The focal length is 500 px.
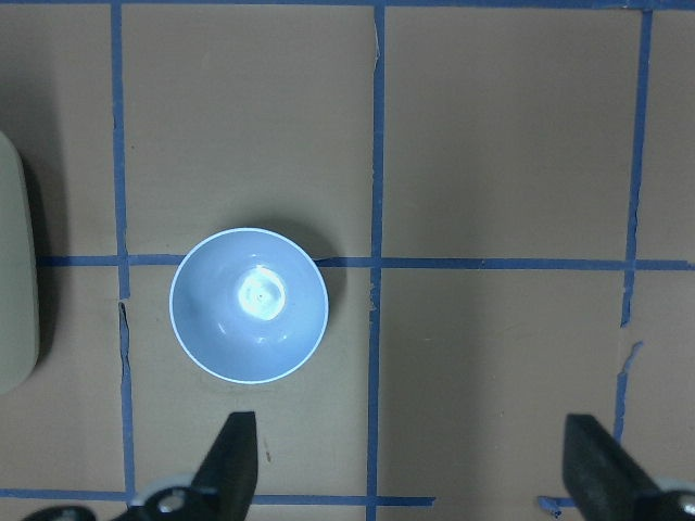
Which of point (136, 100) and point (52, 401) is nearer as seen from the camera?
point (136, 100)

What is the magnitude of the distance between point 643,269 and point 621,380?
11.0 centimetres

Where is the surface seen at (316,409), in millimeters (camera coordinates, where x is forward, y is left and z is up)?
(503, 34, -147)

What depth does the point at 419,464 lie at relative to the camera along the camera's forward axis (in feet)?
1.657

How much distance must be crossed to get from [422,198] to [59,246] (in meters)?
0.355

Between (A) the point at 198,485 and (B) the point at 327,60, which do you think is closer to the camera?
(A) the point at 198,485

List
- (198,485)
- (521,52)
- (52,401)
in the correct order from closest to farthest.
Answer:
1. (198,485)
2. (521,52)
3. (52,401)

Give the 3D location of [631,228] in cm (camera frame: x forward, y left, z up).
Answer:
(47.8, -26.7, 3.2)

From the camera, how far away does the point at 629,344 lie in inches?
19.25

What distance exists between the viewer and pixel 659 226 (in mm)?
477

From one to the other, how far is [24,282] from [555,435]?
0.527m

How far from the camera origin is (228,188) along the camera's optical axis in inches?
18.97

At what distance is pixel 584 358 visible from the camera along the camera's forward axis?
491mm

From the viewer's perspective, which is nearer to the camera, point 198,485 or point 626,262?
point 198,485

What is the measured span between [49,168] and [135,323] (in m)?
0.169

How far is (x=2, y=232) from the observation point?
0.444 meters

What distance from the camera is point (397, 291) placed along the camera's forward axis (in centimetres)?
48.9

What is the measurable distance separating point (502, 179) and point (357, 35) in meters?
0.190

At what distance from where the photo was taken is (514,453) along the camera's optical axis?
1.647ft

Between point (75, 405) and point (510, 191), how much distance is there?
47.8cm

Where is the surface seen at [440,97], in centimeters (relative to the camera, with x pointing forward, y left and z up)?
(46.9, -8.4, 15.4)

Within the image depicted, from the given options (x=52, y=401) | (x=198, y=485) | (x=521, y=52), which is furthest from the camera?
(x=52, y=401)

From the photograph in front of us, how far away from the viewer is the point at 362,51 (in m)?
0.466
